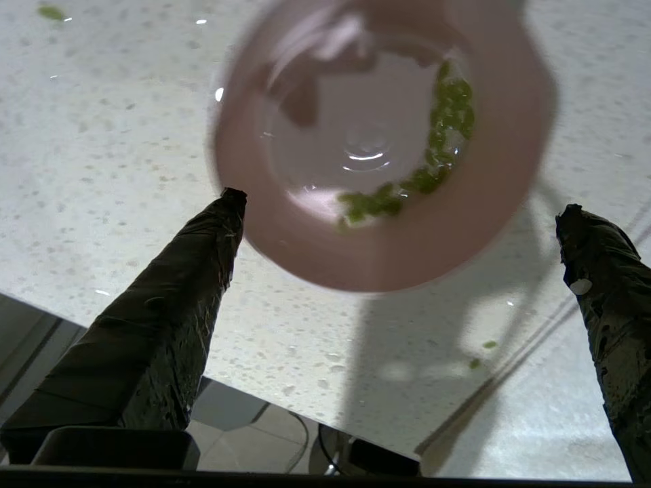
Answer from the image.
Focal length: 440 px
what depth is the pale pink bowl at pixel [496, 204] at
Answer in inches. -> 7.2 inches
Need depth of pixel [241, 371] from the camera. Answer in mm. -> 248 millimetres
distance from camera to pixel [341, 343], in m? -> 0.246 metres
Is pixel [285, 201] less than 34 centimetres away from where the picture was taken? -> Yep
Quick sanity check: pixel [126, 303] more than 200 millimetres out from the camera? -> Nope
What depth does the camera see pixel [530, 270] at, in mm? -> 237 millimetres
